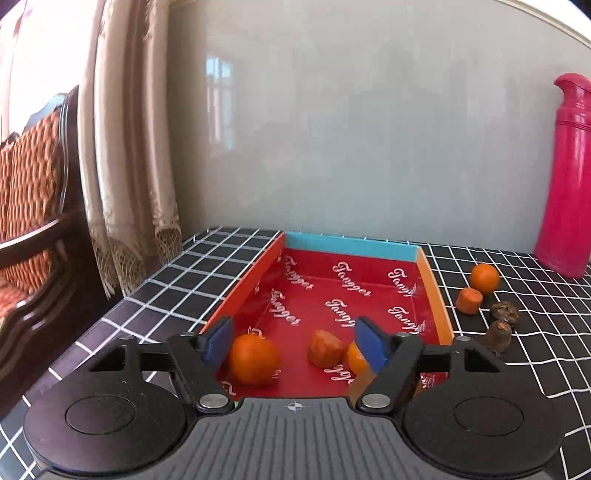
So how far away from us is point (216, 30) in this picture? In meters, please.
About 0.41 meters

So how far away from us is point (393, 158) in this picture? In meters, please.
About 0.45 meters

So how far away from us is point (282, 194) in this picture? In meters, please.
About 0.53 meters

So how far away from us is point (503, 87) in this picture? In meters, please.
About 0.33 meters

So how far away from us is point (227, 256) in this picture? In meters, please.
About 0.41 meters

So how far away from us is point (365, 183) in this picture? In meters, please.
About 0.48 meters

